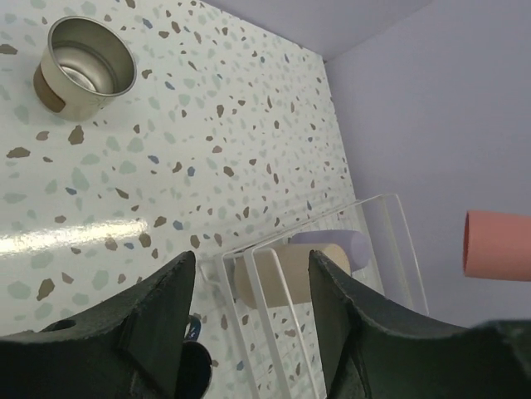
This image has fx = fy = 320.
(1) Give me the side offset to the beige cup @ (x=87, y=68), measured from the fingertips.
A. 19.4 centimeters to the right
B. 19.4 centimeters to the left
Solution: B. 19.4 centimeters to the left
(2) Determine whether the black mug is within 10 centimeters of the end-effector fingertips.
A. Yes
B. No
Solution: B. No
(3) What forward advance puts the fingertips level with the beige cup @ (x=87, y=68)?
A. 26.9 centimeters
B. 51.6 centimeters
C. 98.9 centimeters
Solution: A. 26.9 centimeters
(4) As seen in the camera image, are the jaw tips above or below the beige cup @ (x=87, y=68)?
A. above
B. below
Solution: B. below
